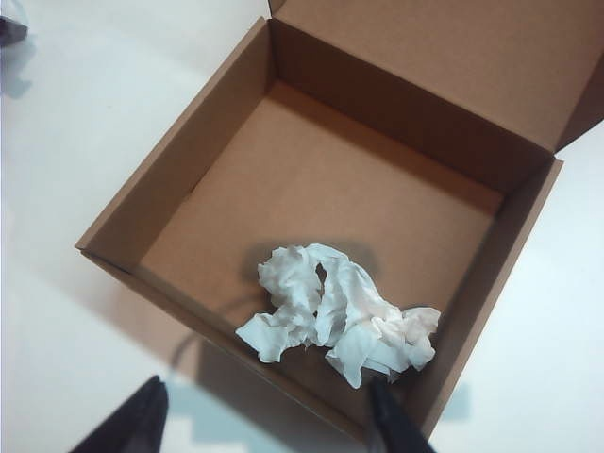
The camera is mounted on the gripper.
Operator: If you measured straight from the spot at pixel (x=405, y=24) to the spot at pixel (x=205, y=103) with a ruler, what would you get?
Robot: 13.6 cm
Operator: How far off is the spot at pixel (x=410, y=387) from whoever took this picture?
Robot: 25.5 cm
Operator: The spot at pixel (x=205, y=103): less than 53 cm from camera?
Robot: yes
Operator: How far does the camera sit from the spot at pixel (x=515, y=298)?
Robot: 27.7 cm
